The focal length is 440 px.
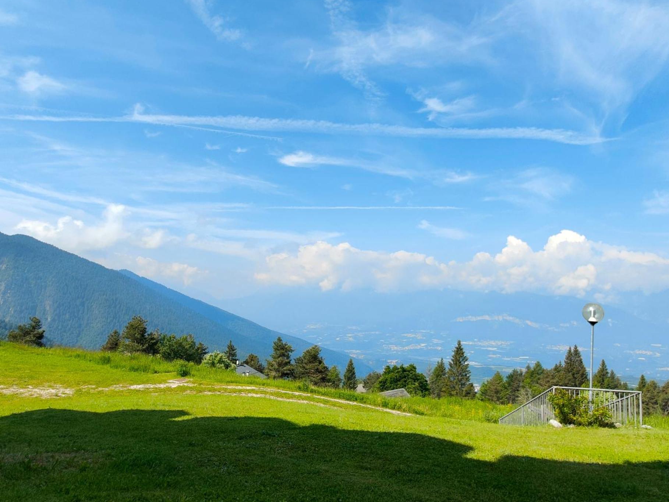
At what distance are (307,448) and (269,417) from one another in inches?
178

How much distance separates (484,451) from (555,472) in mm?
2007

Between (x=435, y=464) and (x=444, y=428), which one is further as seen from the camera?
(x=444, y=428)

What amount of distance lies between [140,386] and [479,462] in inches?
731

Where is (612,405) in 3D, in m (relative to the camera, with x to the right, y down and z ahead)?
(10.14, 5.66, 15.91)

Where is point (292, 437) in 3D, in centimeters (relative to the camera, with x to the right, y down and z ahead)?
(-109, 490, 1164)

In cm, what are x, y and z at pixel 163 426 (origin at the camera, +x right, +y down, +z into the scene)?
(-475, 489, 1245)

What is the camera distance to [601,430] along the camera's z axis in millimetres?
14358

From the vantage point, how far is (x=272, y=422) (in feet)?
45.2

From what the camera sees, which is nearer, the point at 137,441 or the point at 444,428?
the point at 137,441

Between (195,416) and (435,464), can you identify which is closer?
(435,464)

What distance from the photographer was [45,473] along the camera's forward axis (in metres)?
7.54

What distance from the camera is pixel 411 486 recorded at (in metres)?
8.04

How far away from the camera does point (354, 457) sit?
1000 cm

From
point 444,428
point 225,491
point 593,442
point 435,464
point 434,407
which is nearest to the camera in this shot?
point 225,491

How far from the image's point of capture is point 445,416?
2329 cm

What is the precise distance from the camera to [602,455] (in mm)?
10378

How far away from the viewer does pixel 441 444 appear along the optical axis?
37.1 ft

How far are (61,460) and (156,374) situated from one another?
19689 millimetres

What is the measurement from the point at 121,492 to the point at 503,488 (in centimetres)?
647

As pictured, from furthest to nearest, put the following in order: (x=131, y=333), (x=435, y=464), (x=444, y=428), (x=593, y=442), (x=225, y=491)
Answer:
(x=131, y=333)
(x=444, y=428)
(x=593, y=442)
(x=435, y=464)
(x=225, y=491)

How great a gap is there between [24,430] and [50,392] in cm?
991

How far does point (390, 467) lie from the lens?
30.2 ft
